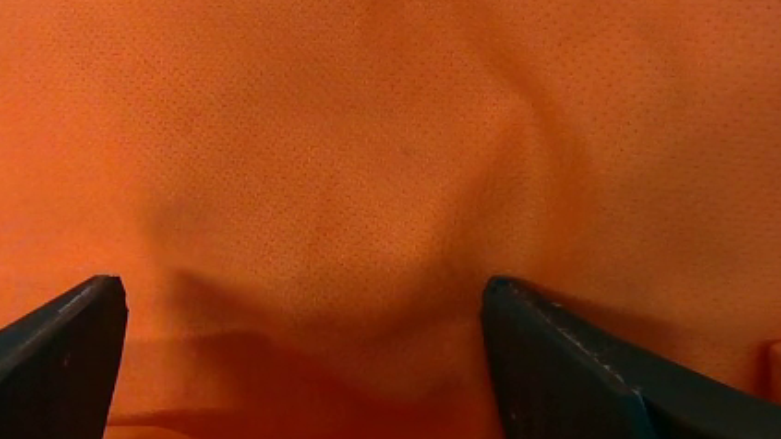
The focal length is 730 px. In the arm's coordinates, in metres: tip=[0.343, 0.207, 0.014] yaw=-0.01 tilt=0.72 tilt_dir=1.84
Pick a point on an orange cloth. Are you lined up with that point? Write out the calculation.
Orange cloth: at (615, 94)
Where the gripper would land if lowered straight down: (300, 294)
Error right in the image ≈ 0.058 m
Error up in the image ≈ 0.041 m
Image right, in the arm's axes = (cos(yaw), sin(yaw)) = (cos(-0.01), sin(-0.01)) = (1.000, -0.010)
Image up, in the arm's axes = (-sin(yaw), cos(yaw)) = (0.010, 1.000)
Move = error right × image right + error up × image up = 0.058 × (1.000, -0.010) + 0.041 × (0.010, 1.000) = (0.058, 0.040) m
Target = tip + move = (0.343, 0.207) + (0.058, 0.040) = (0.401, 0.247) m
Distance to move = √(0.058² + 0.040²) = 0.070 m
Lined up (within 0.02 m)? 0.070 ≥ 0.02, so no
